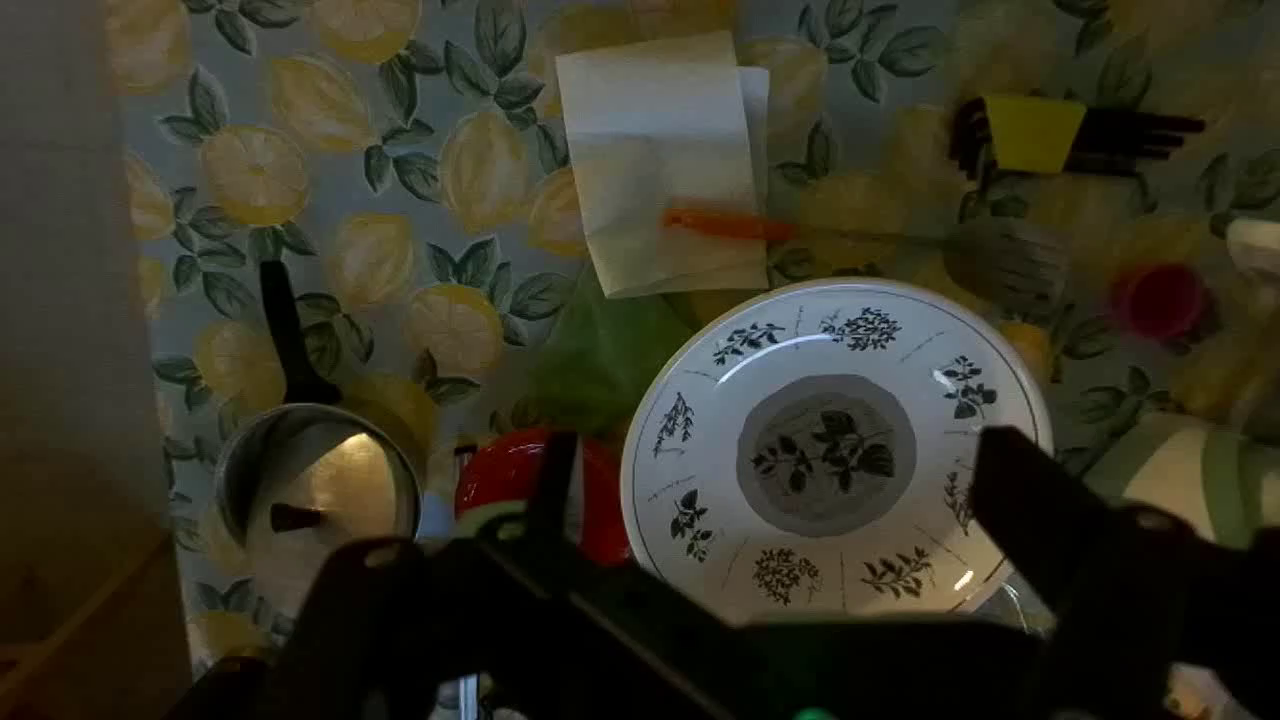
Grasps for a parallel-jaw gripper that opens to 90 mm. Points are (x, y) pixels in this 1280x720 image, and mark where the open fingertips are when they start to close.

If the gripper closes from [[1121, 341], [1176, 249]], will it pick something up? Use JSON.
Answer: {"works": true}

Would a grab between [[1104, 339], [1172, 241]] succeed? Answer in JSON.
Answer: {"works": true}

